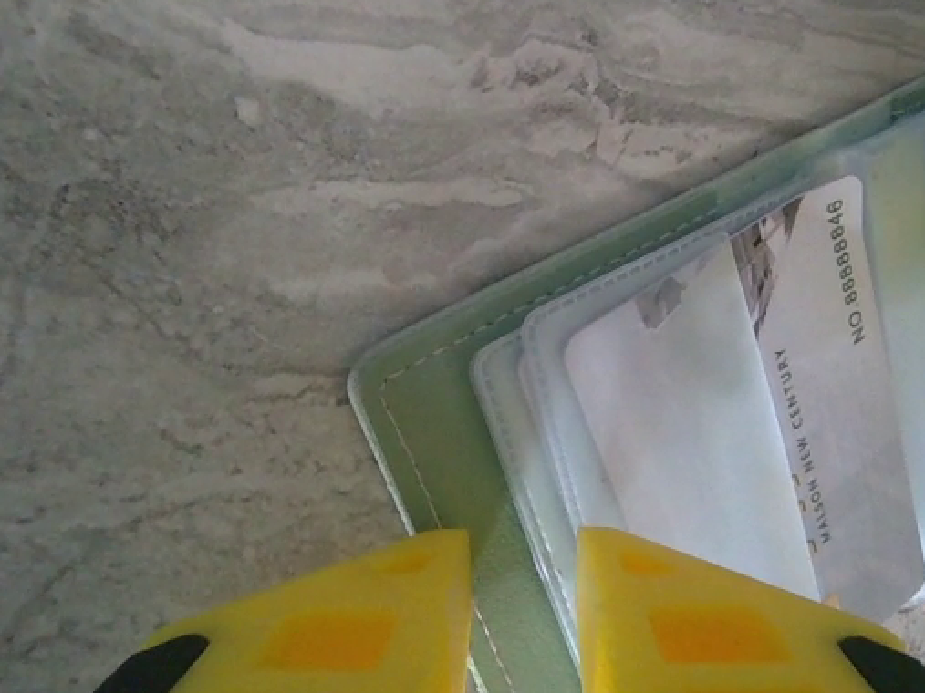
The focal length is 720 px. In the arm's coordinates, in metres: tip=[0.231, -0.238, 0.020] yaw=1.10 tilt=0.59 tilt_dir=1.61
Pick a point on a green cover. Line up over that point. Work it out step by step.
Green cover: pixel (413, 396)
Going straight down, the gripper lands at: (505, 551)
Offset right in the picture ≈ -0.012 m
Offset up in the picture ≈ 0.023 m
Picture right, in the arm's axes = (cos(yaw), sin(yaw)) = (cos(1.10), sin(1.10)) = (0.454, 0.891)
Picture up, in the arm's axes = (-sin(yaw), cos(yaw)) = (-0.891, 0.454)
Move = offset right × picture right + offset up × picture up = -0.012 × (0.454, 0.891) + 0.023 × (-0.891, 0.454) = (-0.026, 0.000) m
Target = tip + move = (0.231, -0.238) + (-0.026, 0.000) = (0.205, -0.238) m
Length of the move = √((-0.026)² + 0.000²) = 0.026 m
Lined up before moving (within 0.02 m)? 0.026 ≥ 0.02, so no
